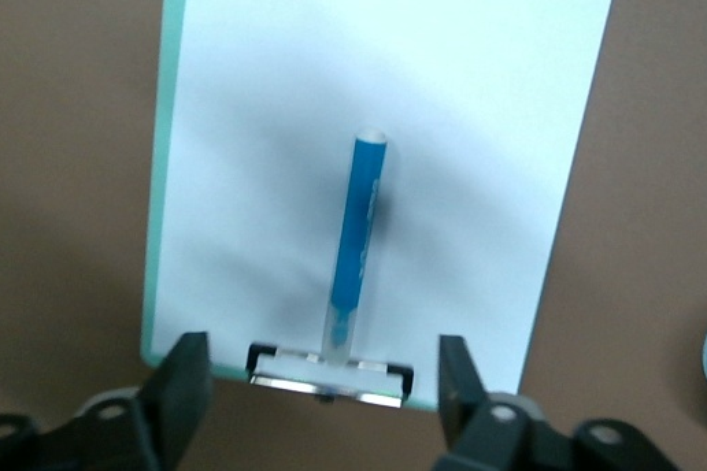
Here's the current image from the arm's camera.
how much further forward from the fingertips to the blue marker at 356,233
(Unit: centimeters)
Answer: 11.7
